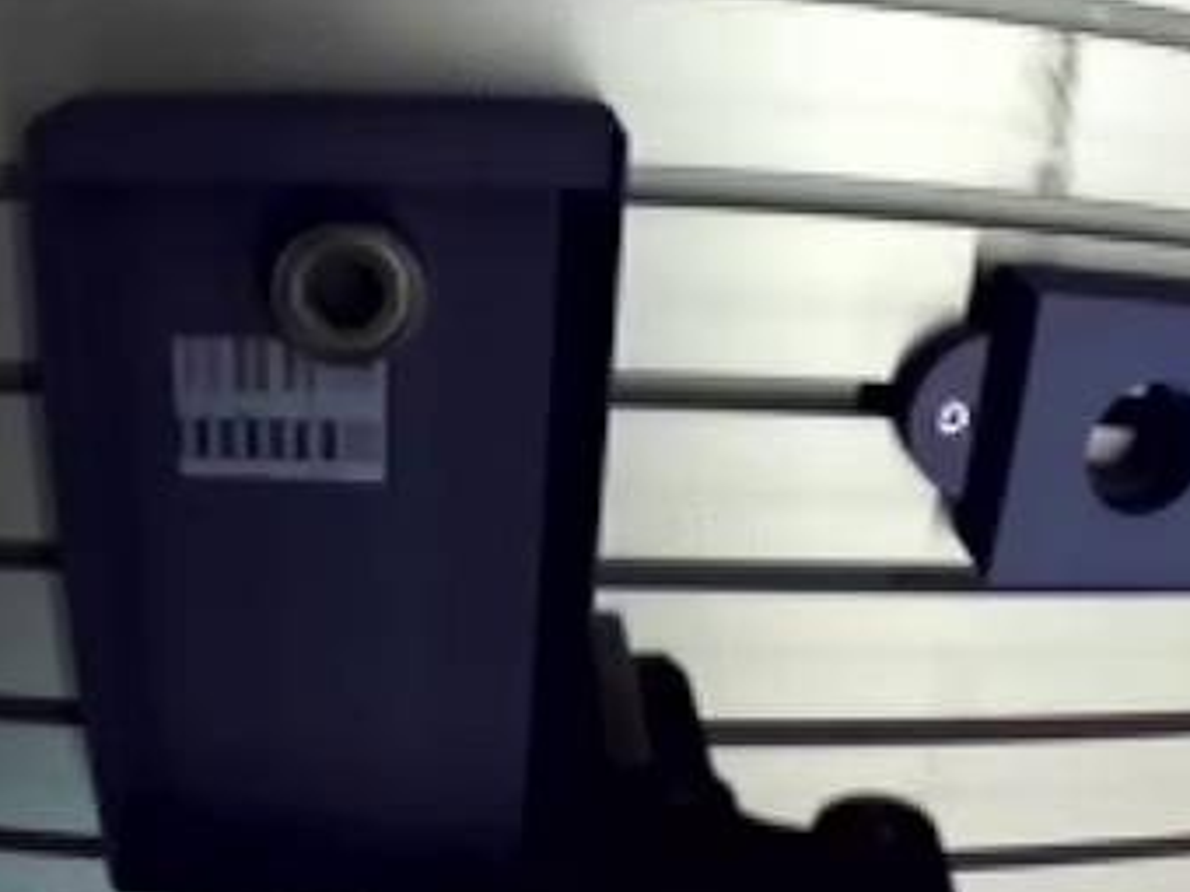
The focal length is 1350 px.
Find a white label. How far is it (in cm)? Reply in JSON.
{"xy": [278, 411], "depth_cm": 31.4}
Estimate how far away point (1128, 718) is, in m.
0.368
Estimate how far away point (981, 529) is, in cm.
31.3
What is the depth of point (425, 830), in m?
0.366
